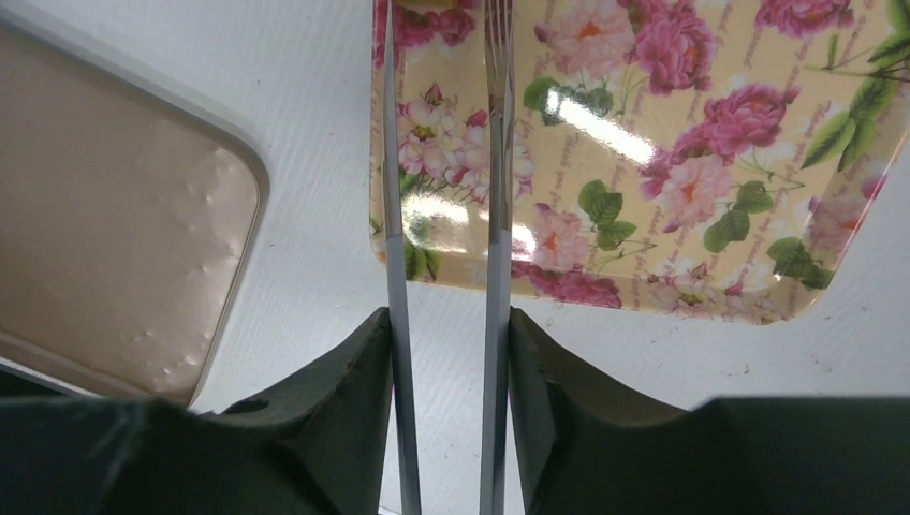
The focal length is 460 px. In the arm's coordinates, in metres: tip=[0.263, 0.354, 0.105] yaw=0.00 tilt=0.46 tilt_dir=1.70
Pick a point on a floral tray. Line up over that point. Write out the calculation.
Floral tray: pixel (712, 109)
Going straight down, the gripper lands at: (464, 228)
Error right in the picture ≈ 0.104 m
Error up in the picture ≈ 0.056 m
Picture right, in the arm's axes = (cos(yaw), sin(yaw)) = (cos(0.00), sin(0.00)) = (1.000, 0.000)
Picture up, in the arm's axes = (-sin(yaw), cos(yaw)) = (0.000, 1.000)
Move = error right × picture right + error up × picture up = 0.104 × (1.000, 0.000) + 0.056 × (0.000, 1.000) = (0.104, 0.056) m
Target = tip + move = (0.263, 0.354) + (0.104, 0.056) = (0.367, 0.410) m
Length of the move = √(0.104² + 0.056²) = 0.118 m
Lined up to begin with (within 0.02 m)? 0.118 ≥ 0.02, so no
